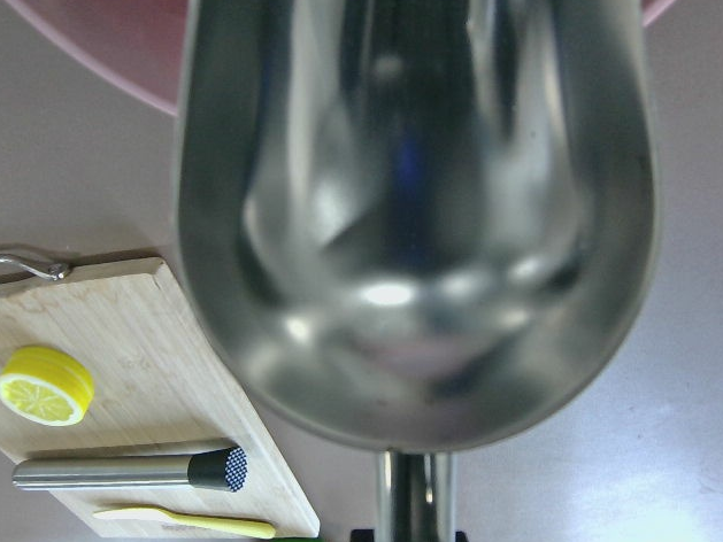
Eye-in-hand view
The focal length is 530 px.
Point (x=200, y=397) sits 0.371 m from the camera.
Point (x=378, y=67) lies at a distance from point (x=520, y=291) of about 0.067 m.
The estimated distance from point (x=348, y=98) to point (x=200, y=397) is 0.291 m.
